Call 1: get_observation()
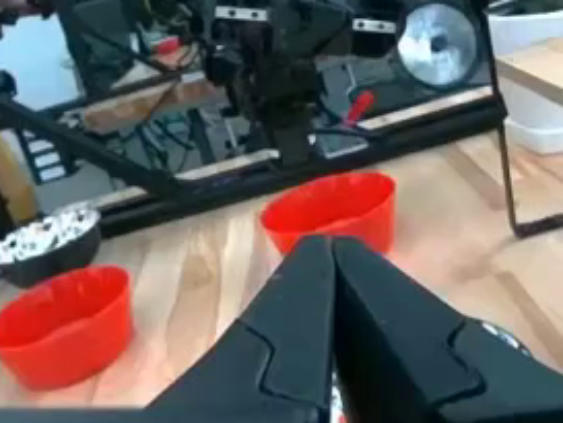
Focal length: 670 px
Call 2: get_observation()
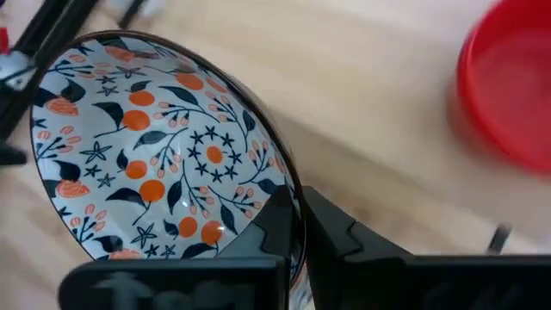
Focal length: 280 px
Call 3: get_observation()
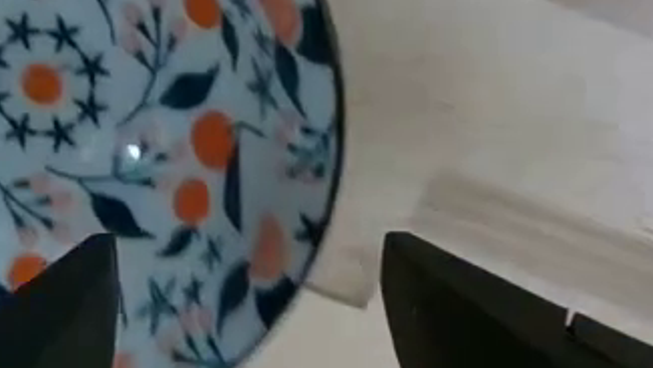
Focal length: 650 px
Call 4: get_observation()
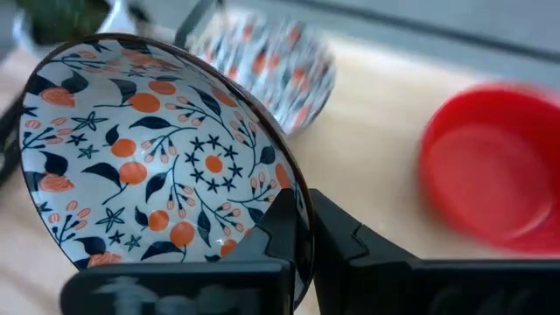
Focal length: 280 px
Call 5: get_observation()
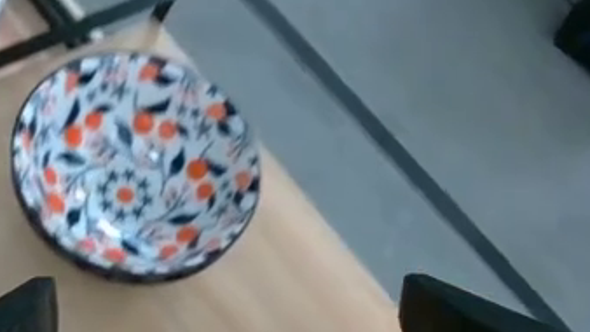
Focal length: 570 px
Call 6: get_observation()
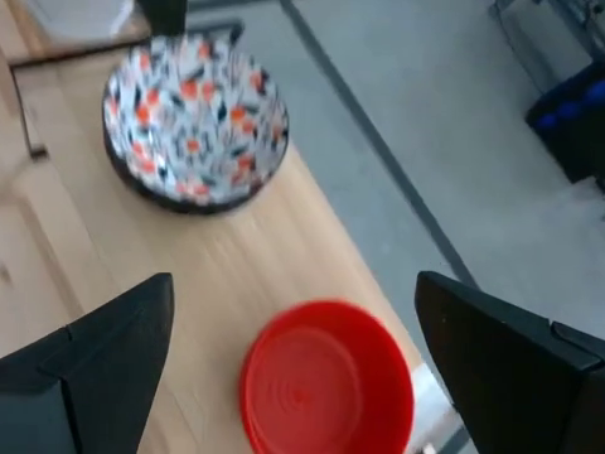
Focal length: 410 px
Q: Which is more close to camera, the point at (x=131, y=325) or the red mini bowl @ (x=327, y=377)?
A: the point at (x=131, y=325)
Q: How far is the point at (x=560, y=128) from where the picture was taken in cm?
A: 234.2 cm
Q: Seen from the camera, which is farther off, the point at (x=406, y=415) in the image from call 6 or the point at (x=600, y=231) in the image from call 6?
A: the point at (x=600, y=231) in the image from call 6
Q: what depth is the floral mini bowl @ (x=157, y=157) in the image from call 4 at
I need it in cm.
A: 15.0 cm
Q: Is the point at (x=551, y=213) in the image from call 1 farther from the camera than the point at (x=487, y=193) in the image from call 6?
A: nope
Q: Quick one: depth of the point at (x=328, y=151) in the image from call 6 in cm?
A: 176.0 cm
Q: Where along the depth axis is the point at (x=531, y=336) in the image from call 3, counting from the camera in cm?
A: 7.6 cm
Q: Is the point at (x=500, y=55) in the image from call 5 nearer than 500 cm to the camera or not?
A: yep
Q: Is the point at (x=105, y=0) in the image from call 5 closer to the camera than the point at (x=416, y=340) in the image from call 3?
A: nope
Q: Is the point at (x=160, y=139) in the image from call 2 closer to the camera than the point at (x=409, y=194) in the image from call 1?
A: yep
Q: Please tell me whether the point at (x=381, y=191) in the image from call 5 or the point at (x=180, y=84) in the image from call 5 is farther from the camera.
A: the point at (x=381, y=191) in the image from call 5
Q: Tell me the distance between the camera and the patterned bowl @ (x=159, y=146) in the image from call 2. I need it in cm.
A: 14.7 cm
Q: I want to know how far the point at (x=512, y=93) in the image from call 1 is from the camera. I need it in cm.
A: 66.2 cm
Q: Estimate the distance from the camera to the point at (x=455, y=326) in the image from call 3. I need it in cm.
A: 8.9 cm
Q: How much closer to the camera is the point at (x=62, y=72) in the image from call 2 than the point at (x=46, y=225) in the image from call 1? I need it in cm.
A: 59.9 cm
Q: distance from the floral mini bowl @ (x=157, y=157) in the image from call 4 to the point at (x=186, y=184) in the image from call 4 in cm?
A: 2.1 cm
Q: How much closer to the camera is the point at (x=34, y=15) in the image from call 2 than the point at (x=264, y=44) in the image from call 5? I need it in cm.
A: 144.6 cm
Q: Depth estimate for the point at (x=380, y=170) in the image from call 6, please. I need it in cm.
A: 184.7 cm
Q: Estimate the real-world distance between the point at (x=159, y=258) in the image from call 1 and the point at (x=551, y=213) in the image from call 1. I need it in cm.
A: 38.1 cm
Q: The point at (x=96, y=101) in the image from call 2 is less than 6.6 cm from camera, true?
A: nope
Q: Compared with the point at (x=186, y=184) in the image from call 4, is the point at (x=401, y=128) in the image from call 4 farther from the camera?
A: yep
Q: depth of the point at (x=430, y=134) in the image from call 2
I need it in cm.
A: 20.0 cm
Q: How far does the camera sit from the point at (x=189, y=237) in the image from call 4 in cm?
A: 15.0 cm
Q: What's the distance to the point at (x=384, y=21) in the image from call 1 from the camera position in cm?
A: 61.3 cm
